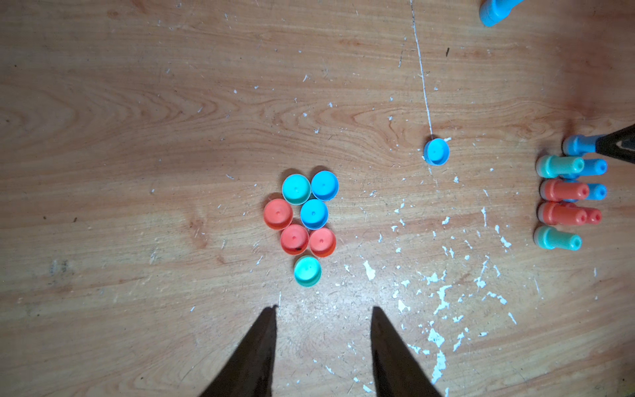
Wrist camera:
1. From which side of the photo should a sideways-moving cover start so that the blue cap at [435, 149] stays visible longer than the red cap at [322, 243], left or right?
Left.
2. After mirroring the image left-to-right, which would appear higher, the red cap at [322, 243] or the blue cap at [435, 149]?
The blue cap.
3. If you read the image row by row starting at the bottom edge, which of the teal cap at [307, 272] or the blue cap at [435, 149] comes up first?
The teal cap.
4. Would light from a torch held at the red cap at [322, 243] have to travel right or left across the picture to reach the blue cap at [435, 149]?
Right.
